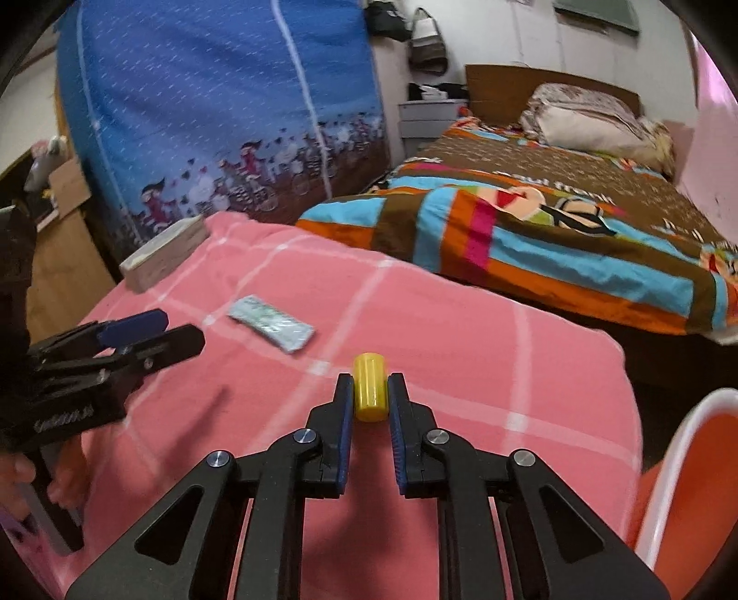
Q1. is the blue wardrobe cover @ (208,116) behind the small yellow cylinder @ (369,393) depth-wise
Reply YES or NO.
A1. YES.

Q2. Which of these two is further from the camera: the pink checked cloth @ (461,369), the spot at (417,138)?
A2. The spot at (417,138).

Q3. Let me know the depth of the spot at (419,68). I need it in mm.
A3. 1639 millimeters.

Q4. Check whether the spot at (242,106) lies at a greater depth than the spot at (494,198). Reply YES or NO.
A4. YES.

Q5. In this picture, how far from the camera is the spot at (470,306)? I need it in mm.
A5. 174 millimeters.

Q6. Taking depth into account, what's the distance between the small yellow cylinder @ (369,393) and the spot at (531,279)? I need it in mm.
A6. 375 millimeters.

